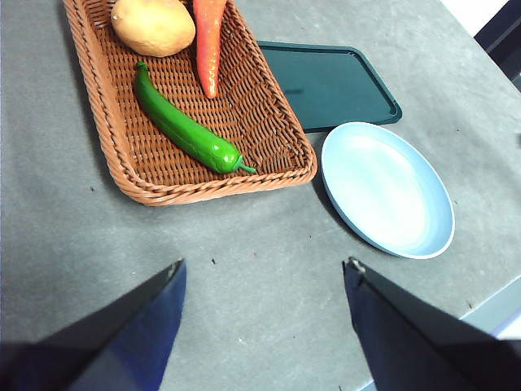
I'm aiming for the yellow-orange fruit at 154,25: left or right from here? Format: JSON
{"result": "left"}
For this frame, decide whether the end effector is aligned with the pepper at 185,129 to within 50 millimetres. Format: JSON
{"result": false}
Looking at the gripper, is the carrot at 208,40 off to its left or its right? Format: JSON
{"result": "left"}
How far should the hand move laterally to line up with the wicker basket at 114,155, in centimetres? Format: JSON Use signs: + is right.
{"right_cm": -11.6}
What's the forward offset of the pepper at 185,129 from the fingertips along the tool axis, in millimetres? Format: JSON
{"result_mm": 237}
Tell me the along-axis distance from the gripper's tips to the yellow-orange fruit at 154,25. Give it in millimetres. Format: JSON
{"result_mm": 297}
